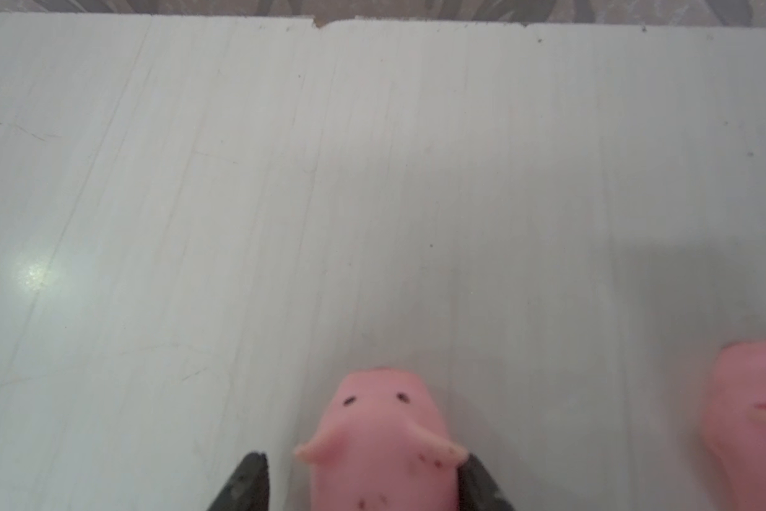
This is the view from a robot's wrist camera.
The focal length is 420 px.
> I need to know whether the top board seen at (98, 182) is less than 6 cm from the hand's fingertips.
no
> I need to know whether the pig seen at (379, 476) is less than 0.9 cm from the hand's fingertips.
no
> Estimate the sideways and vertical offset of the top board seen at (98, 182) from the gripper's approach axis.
left by 8.6 cm / up by 3.7 cm
